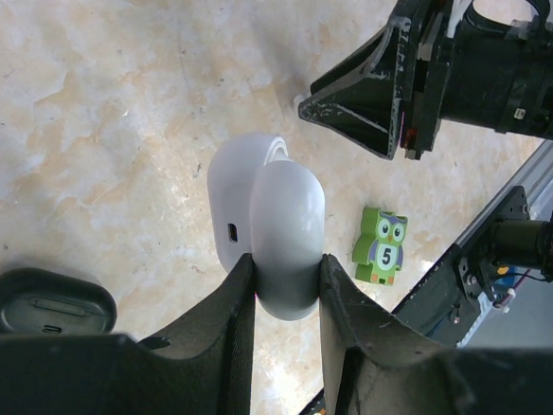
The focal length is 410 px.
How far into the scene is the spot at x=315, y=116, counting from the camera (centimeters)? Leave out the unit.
30.2

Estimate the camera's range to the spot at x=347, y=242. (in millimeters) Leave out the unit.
379

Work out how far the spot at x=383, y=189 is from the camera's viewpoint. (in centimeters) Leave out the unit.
40.7

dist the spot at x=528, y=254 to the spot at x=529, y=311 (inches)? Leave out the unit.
8.0

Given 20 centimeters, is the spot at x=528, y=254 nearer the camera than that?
no

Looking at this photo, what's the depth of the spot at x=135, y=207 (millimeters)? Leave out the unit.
262

